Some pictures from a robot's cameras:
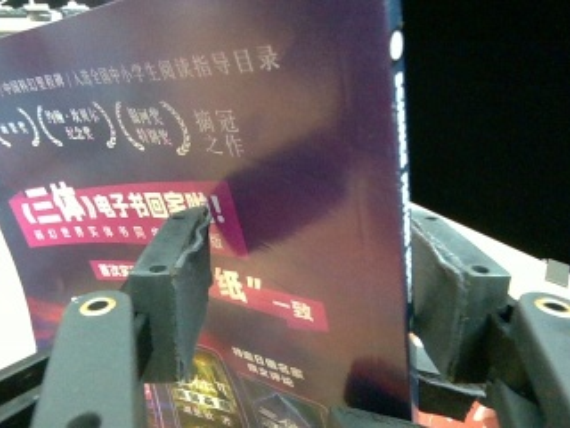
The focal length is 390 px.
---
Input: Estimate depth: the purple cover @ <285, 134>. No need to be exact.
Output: 102 mm
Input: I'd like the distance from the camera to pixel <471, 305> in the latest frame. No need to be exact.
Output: 74 mm
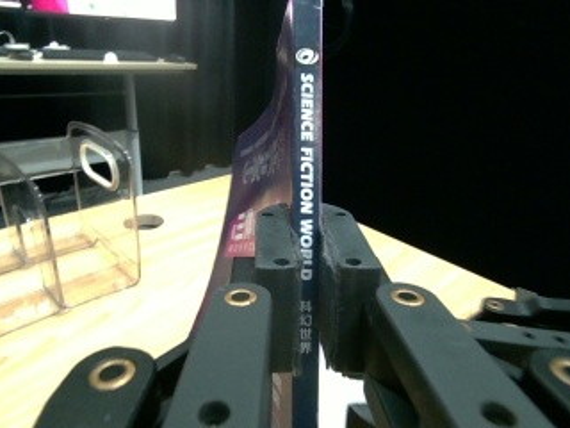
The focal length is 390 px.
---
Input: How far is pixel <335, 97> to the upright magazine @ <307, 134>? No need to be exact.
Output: 1541 mm
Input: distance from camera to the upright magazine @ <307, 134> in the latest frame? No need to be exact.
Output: 91 mm
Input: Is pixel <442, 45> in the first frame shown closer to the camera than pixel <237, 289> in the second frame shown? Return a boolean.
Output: false
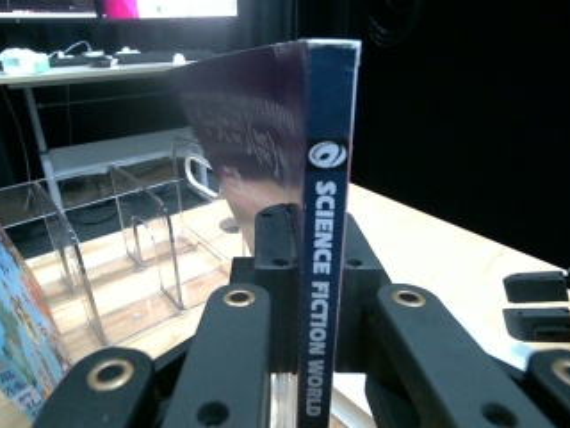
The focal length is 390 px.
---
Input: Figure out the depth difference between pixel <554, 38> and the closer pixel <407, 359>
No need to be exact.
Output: 1042 mm
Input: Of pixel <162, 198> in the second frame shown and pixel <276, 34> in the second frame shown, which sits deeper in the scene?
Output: pixel <276, 34> in the second frame shown
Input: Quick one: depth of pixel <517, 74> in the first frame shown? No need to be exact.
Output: 888 mm
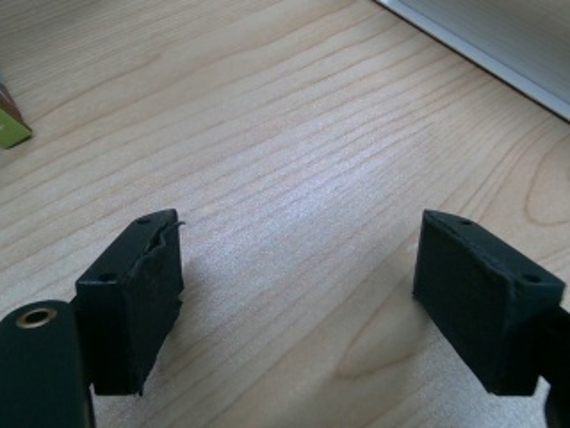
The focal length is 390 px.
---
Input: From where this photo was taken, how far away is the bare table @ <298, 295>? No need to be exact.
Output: 104 mm
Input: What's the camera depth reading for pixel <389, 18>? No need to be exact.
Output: 165 mm
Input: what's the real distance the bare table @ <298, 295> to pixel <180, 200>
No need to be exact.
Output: 45 mm
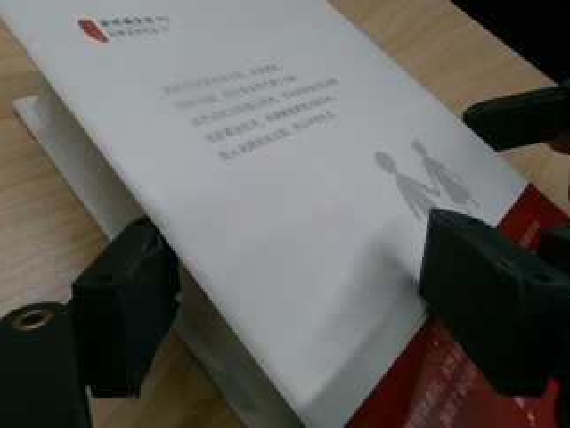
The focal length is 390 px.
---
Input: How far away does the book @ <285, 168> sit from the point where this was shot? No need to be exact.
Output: 101 mm
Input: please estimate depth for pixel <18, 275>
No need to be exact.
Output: 102 mm
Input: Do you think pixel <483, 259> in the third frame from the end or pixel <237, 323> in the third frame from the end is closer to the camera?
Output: pixel <237, 323> in the third frame from the end
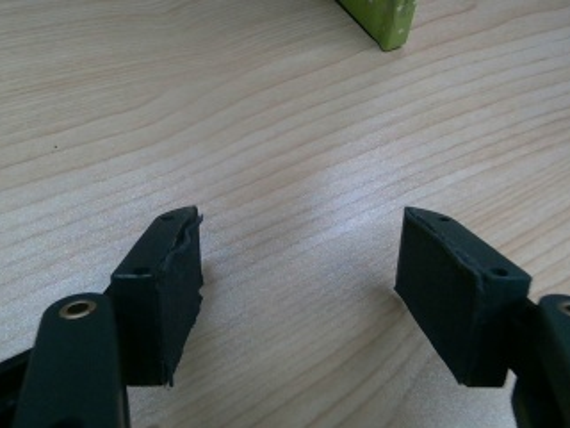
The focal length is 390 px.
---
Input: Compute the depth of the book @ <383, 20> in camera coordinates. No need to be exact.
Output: 157 mm
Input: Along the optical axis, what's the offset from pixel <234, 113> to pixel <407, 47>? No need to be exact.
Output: 30 mm
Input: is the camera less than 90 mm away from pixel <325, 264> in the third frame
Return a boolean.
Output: true
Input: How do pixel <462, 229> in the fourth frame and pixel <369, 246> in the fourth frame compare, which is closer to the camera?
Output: pixel <462, 229> in the fourth frame
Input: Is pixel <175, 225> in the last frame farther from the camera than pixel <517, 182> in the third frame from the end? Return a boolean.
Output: false
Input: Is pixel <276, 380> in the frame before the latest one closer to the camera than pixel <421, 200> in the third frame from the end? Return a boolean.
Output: true
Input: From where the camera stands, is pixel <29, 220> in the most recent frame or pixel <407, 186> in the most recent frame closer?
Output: pixel <29, 220> in the most recent frame
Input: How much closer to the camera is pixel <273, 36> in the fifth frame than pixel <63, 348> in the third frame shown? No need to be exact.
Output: 183 mm
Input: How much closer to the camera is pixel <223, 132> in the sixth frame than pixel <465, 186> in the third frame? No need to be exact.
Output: 1279 mm
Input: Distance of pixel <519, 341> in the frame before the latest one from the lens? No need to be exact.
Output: 63 mm
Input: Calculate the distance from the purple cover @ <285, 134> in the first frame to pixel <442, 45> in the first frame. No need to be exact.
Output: 1061 mm
